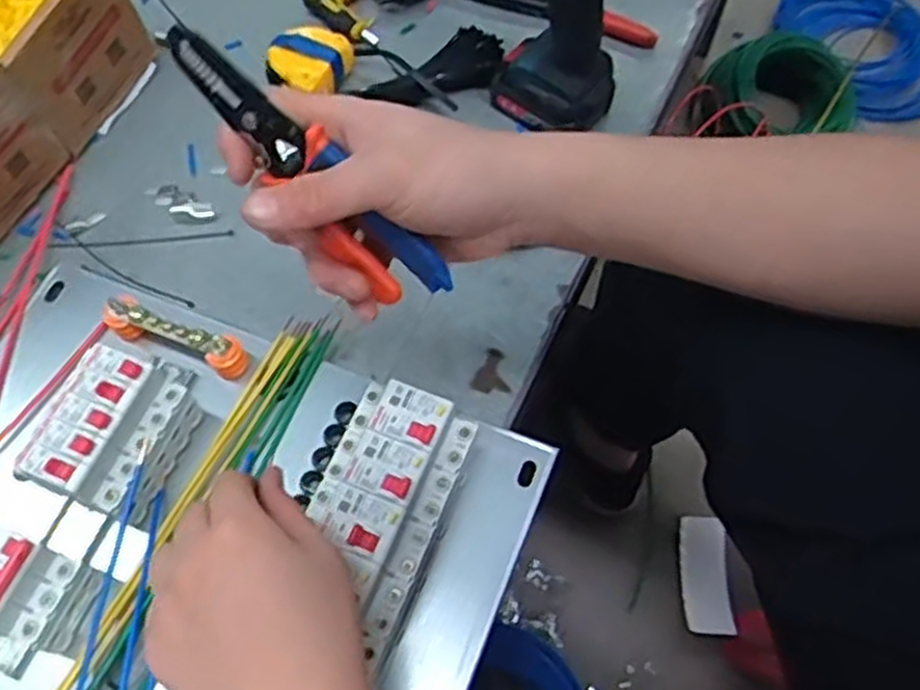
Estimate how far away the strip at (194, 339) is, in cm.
58.9
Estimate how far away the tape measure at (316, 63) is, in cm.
71.3
